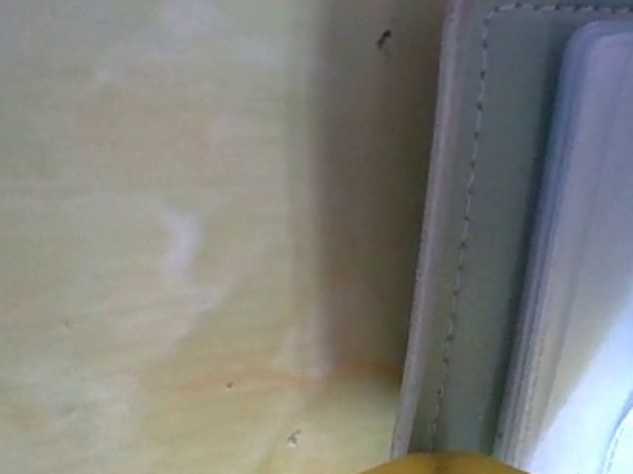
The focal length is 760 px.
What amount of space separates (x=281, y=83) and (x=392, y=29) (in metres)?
0.013

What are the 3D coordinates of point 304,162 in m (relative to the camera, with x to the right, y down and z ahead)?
(-0.001, -0.008, 0.078)

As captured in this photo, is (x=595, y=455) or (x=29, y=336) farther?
(x=595, y=455)

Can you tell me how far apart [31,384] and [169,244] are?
0.060 feet

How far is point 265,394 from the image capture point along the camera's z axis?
87mm

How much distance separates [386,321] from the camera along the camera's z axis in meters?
0.090

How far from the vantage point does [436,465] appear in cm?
8.5

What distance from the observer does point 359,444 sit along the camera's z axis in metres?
0.095

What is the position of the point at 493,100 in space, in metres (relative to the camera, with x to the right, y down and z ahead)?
(0.019, -0.015, 0.079)

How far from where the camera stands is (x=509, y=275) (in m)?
0.088

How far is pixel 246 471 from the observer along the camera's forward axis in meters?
0.090

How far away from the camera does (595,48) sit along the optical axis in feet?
0.257

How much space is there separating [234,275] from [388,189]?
0.062 ft

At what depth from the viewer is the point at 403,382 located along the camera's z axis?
9.0 centimetres

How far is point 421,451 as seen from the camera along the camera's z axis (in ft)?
0.300

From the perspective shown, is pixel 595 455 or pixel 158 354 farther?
pixel 595 455

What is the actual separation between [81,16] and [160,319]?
0.030 metres

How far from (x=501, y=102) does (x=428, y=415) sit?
0.038 m

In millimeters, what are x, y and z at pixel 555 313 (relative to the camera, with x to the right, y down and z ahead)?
(30, 10, 91)
